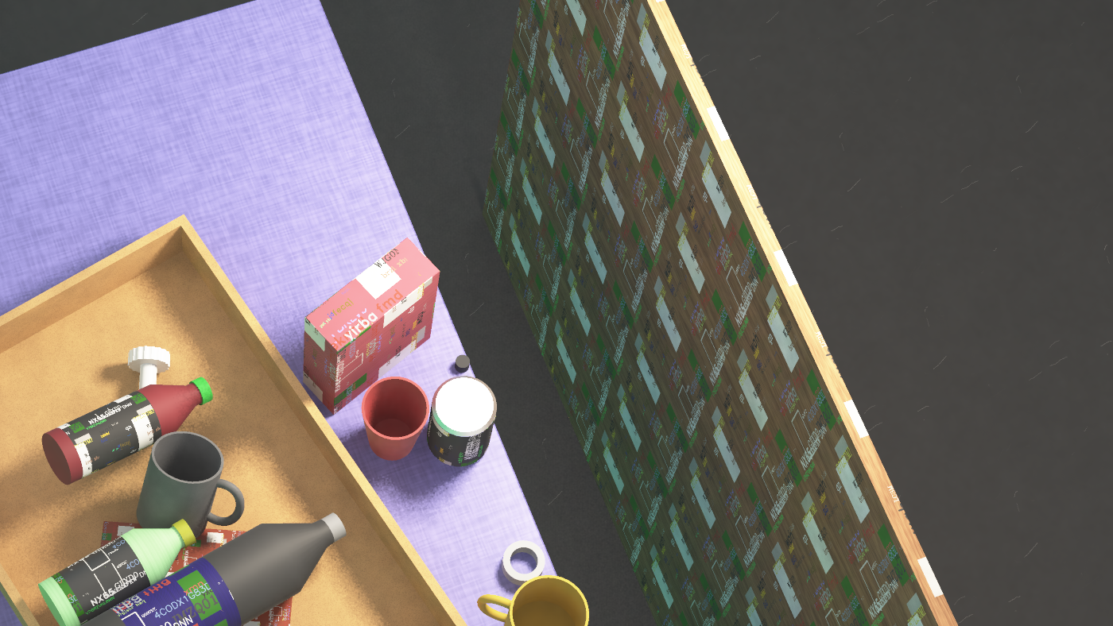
Give me the range from the camera to the cup seen at (394, 416). Measure in meters. Tell me briefly. -> Approximately 2.88 m.
I'd like the distance from the camera to the cap seen at (462, 363). Measure in meters. Answer in a sentence. -> The depth is 2.91 m.
Looking at this photo, what's the depth of the mug seen at (540, 604) in meters? Answer in a sentence. -> The camera is 2.81 m from the mug seen at (540, 604).
please estimate depth for the box seen at (370, 326)
Measure in meters. Answer in a sentence. -> I'd estimate 2.72 m.
please estimate depth for point (997, 84)
Measure in meters. Answer in a sentence. -> The camera is 4.22 m from point (997, 84).
Estimate the distance that separates the mug seen at (540, 604) and point (422, 396). Measure in meters. Tell me briefly. -> Around 0.27 m.
Give the depth of point (513, 484) relative to the camera. Measure in meters. Tell me briefly. -> Around 2.87 m.
